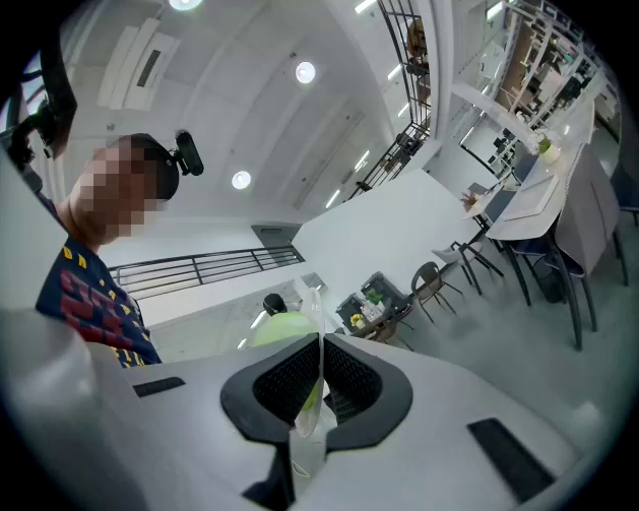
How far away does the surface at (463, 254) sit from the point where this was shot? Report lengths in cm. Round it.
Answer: 133 cm.
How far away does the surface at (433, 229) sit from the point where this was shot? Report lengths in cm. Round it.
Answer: 274 cm.
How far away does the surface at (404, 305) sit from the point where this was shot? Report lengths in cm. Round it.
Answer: 276 cm.
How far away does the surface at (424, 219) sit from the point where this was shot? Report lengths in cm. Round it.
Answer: 286 cm.
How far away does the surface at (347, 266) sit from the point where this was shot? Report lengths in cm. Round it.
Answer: 380 cm.
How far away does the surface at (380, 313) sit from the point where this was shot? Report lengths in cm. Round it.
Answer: 190 cm.
